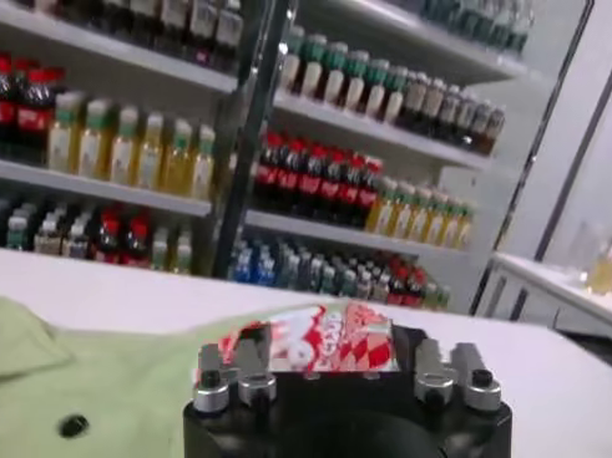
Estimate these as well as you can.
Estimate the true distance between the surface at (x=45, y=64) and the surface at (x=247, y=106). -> 0.68m
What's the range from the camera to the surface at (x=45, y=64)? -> 1.24m
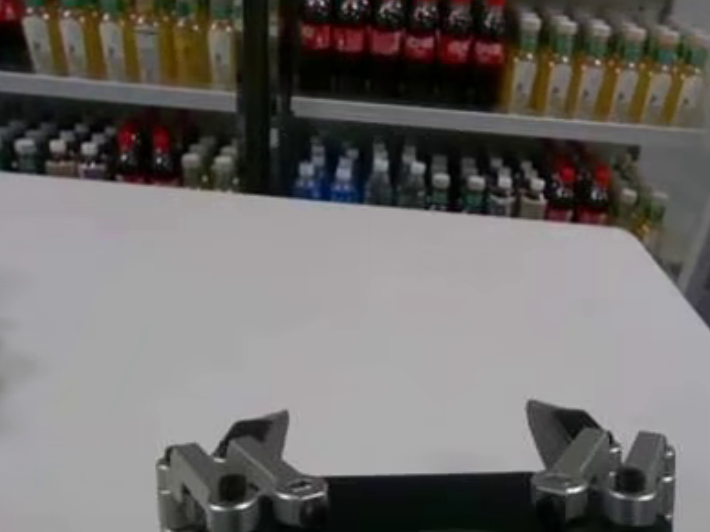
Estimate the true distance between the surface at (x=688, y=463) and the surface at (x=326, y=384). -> 0.21m
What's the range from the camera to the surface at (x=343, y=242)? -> 0.54m
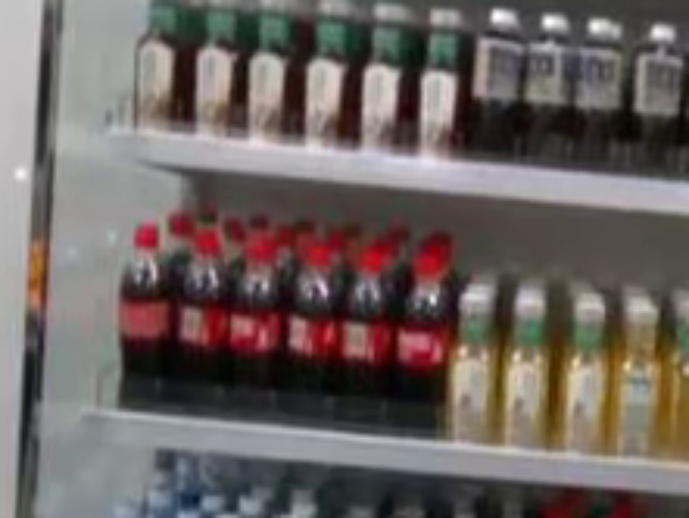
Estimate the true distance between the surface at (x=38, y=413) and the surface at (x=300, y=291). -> 0.34m
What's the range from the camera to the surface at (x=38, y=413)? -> 1.34m
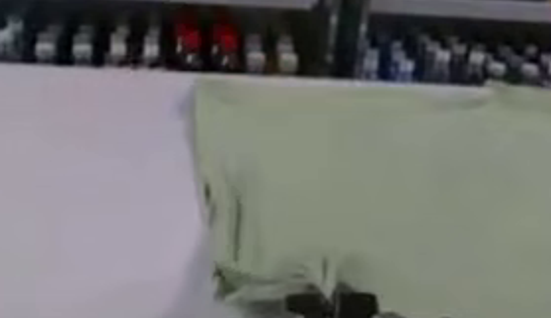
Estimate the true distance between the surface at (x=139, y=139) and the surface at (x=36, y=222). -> 0.13m
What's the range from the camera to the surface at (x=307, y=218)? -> 0.44m
